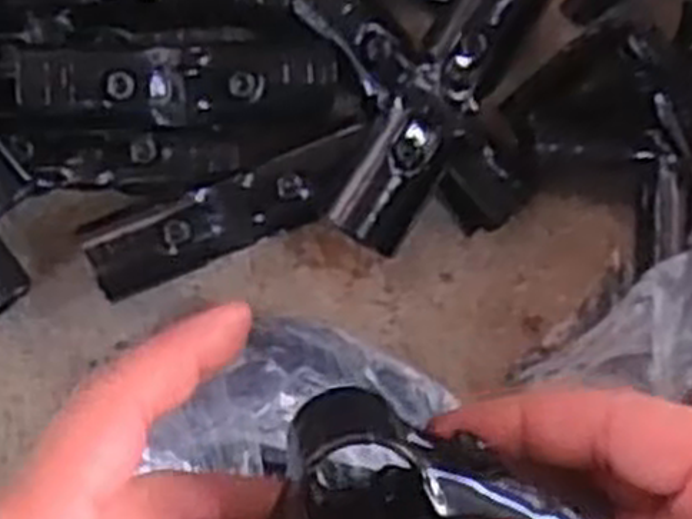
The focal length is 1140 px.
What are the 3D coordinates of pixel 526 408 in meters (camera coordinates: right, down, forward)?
(0.047, 0.039, 0.302)

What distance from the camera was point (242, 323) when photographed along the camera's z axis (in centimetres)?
30.0

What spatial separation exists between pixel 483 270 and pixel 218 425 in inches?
6.53

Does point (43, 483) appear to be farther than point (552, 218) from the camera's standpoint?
No

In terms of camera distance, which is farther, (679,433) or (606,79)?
(606,79)

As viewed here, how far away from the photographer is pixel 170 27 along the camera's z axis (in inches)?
19.07

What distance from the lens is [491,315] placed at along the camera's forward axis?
51.7 cm

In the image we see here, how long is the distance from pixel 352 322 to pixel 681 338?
0.136 meters

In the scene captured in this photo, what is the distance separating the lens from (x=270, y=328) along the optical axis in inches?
18.08

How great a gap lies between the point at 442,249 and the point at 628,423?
232 millimetres

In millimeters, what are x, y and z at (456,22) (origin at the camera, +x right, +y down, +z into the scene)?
(45, -98, 480)

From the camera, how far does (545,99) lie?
0.537m

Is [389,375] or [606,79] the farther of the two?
[606,79]

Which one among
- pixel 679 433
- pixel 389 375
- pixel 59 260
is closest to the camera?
pixel 679 433

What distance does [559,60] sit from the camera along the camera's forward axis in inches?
20.90

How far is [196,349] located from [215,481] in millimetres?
37

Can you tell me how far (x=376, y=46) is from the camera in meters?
0.493

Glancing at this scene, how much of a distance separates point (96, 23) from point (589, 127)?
9.19 inches

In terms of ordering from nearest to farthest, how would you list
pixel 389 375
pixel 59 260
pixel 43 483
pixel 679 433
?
pixel 43 483, pixel 679 433, pixel 389 375, pixel 59 260

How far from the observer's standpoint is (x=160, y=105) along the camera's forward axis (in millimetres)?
470

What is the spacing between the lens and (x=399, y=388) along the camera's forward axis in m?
0.450

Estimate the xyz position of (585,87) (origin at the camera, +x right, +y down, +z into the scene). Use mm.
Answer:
(110, -79, 543)

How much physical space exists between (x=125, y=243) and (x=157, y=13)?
0.100m
